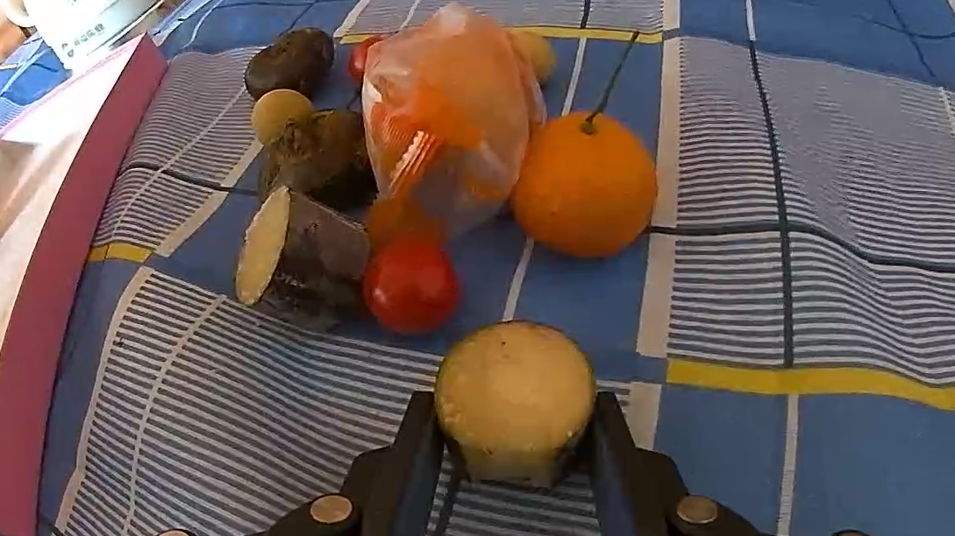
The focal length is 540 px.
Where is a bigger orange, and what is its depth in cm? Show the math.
Pixel: (584, 191)
Opposite edges: (565, 253), (610, 118)
Size in pixels = sqrt((610 - 565)**2 + (253 - 118)**2) = 142 px
Real size ~ 3.9 cm
Distance from the camera = focal length * real size / size in pixels = 540 * 3.9 / 142 = 14.8 cm
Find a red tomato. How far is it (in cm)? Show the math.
Pixel: (409, 281)
Opposite edges: (389, 244), (432, 330)
Size in pixels = sqrt((432 - 389)**2 + (330 - 244)**2) = 96 px
Real size ~ 2.6 cm
Distance from the camera = focal length * real size / size in pixels = 540 * 2.6 / 96 = 14.6 cm
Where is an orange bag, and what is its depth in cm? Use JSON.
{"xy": [452, 100], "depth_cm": 12.9}
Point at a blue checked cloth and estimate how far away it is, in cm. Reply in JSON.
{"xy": [920, 298], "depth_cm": 12.8}
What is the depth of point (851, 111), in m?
0.177
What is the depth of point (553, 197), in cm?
14.0
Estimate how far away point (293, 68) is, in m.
0.217
